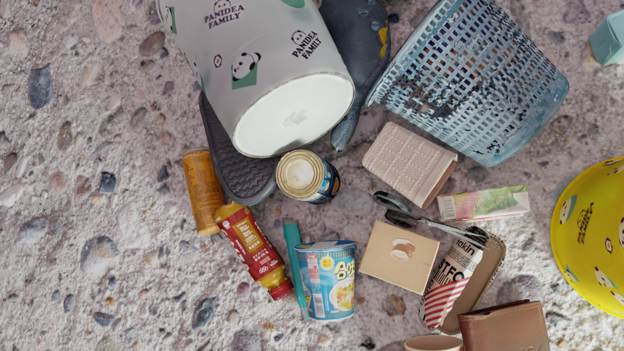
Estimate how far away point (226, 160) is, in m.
0.721
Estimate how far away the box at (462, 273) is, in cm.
64.6
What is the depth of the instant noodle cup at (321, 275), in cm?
68.2
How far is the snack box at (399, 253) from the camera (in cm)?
65.2
